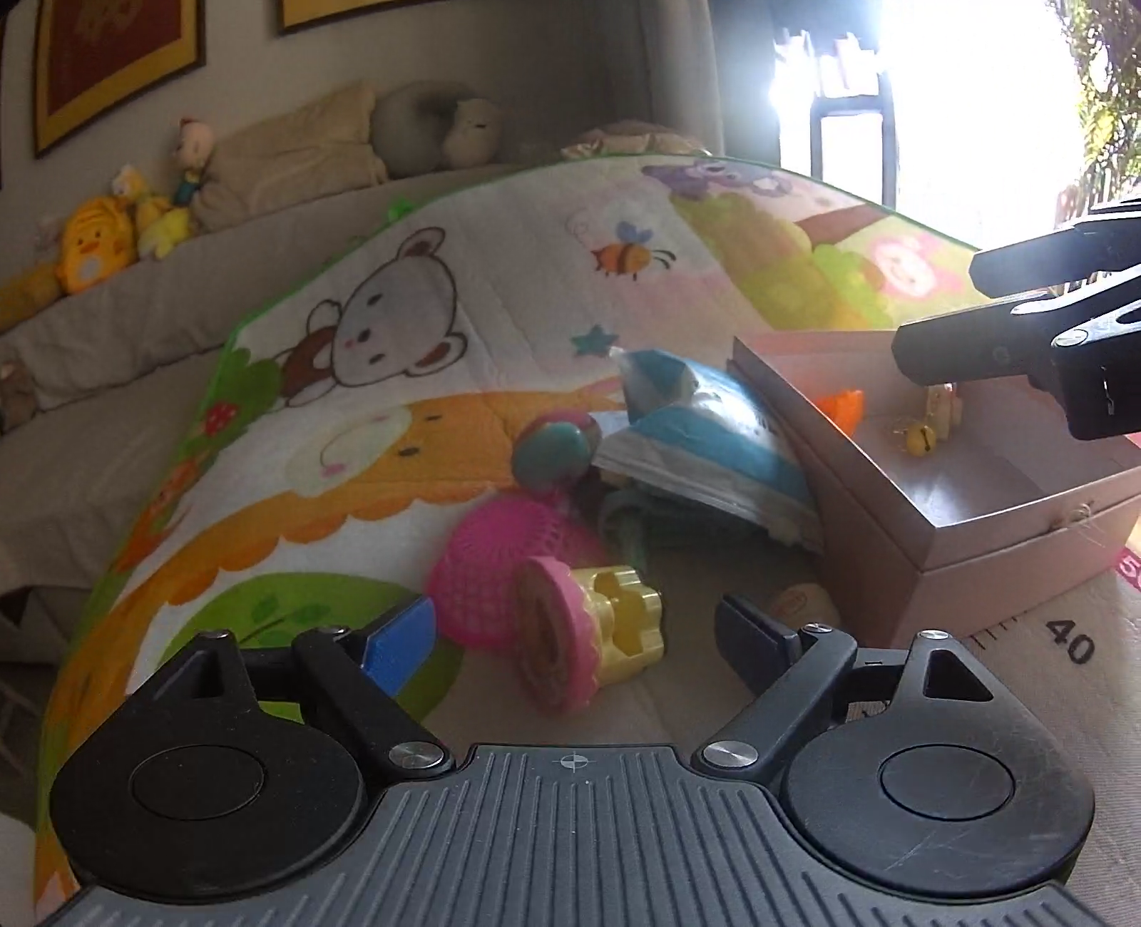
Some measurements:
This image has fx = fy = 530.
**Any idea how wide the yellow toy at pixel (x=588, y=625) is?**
4.9 centimetres

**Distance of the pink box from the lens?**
14.2 centimetres

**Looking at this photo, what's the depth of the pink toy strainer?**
20.5 centimetres

